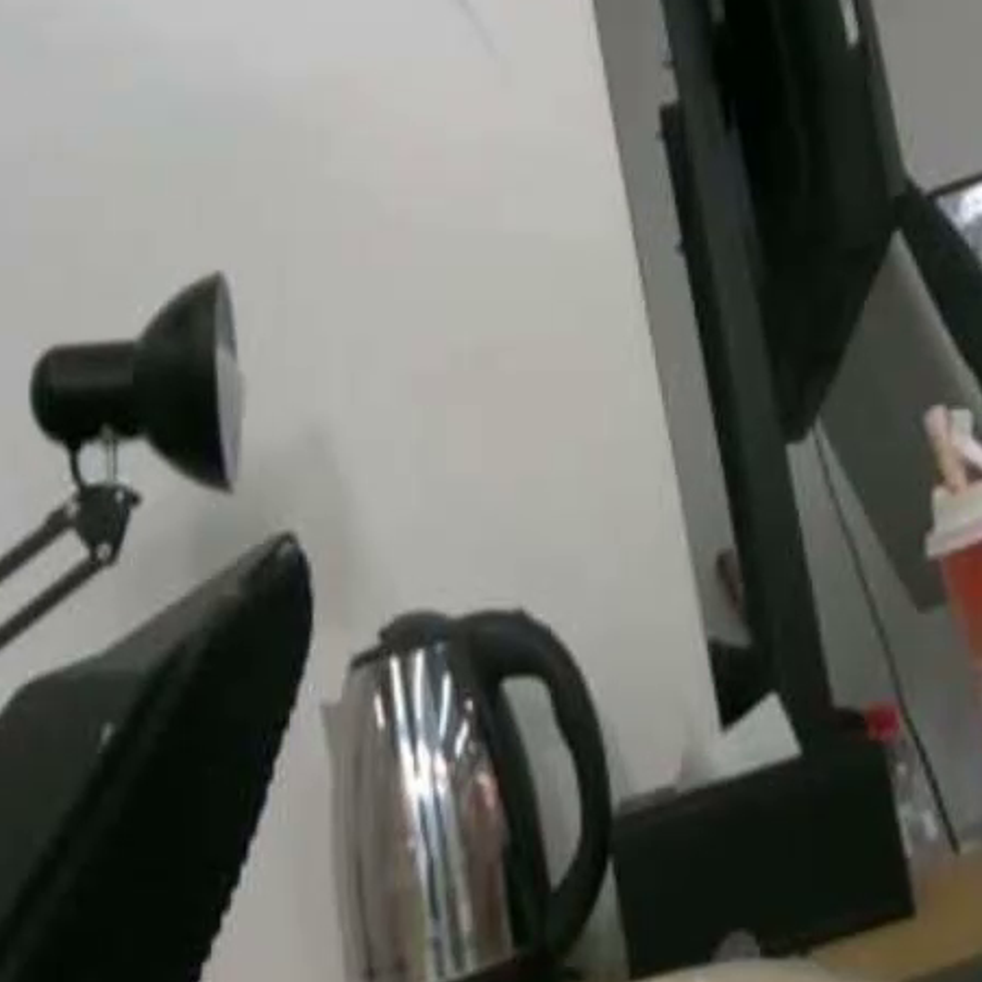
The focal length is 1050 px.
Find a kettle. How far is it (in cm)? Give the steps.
Pixel: (456, 919)
Opposite edges: (336, 852), (609, 830)
Span in pixels = √((609 − 336)² + (852 − 830)²) = 274 px
Physical span ≈ 19.9 cm
Distance = focal length × physical span ÷ span in pixels = 1050 × 19.9 ÷ 274 = 76.3 cm
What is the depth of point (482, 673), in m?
0.805
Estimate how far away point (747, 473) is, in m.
1.031
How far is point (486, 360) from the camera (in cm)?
92.3
